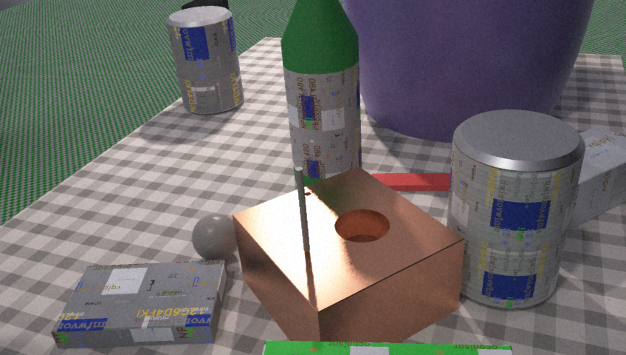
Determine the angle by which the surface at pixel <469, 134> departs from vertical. ~90 degrees
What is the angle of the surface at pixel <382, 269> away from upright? ~90 degrees
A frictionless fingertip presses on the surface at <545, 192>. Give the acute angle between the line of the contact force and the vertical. ~90 degrees
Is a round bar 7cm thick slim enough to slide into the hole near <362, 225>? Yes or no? No
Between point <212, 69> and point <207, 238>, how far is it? ~28cm
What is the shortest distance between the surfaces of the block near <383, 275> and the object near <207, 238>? ~2cm
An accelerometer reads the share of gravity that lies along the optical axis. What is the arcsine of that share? ~31 degrees
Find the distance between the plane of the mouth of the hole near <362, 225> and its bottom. ~2cm
